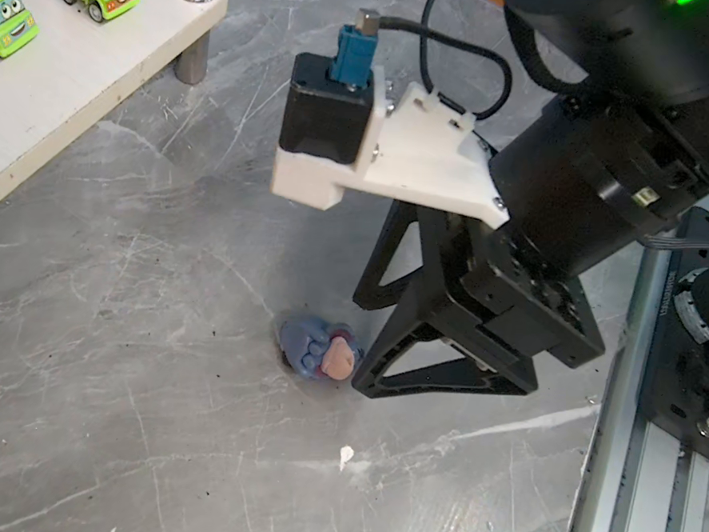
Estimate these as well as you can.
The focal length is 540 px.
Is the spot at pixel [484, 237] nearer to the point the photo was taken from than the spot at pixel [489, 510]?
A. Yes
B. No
A.
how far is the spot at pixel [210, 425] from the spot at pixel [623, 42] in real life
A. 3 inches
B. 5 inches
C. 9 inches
C.
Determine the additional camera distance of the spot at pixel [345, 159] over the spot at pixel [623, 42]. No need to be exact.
2 inches
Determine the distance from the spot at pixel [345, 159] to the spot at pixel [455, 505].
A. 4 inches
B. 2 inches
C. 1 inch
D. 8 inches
D.
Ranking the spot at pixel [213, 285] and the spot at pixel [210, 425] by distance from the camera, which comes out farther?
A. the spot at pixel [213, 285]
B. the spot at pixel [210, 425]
A.
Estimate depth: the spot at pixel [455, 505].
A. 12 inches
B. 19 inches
A.
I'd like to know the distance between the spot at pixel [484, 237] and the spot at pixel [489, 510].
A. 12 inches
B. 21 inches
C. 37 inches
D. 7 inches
D.
